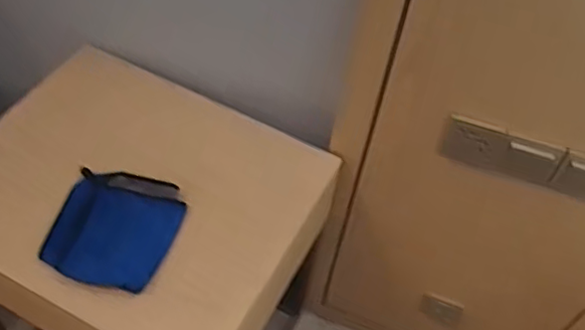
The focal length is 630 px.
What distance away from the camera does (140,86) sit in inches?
42.71

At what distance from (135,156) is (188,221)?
0.156 metres

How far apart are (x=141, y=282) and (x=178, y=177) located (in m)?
0.203

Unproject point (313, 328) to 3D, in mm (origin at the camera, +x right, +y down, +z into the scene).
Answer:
(49, 387, 1481)

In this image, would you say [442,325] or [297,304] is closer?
[442,325]

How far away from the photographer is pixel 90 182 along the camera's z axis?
969mm

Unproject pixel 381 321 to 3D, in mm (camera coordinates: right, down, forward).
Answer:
(199, 349, 1397)

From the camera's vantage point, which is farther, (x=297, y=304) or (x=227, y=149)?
(x=297, y=304)

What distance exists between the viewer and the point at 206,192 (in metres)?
1.000

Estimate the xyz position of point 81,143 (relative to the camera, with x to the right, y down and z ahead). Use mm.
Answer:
(-343, -35, 1018)

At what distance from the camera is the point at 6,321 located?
4.480 ft

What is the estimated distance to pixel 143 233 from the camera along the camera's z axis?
0.926m

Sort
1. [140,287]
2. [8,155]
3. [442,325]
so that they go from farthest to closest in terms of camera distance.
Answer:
[442,325] → [8,155] → [140,287]

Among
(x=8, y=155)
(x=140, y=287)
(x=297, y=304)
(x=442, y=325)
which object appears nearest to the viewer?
(x=140, y=287)

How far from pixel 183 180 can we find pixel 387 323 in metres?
0.628

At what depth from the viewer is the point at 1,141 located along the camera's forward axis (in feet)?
3.334

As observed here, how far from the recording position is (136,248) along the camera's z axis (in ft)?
3.001

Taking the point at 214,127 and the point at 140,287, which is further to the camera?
the point at 214,127

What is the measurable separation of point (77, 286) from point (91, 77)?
0.383 metres

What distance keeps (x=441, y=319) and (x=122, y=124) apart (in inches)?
31.31

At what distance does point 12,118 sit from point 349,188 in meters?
0.597

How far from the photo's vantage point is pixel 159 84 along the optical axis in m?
1.095

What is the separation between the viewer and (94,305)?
2.863 ft
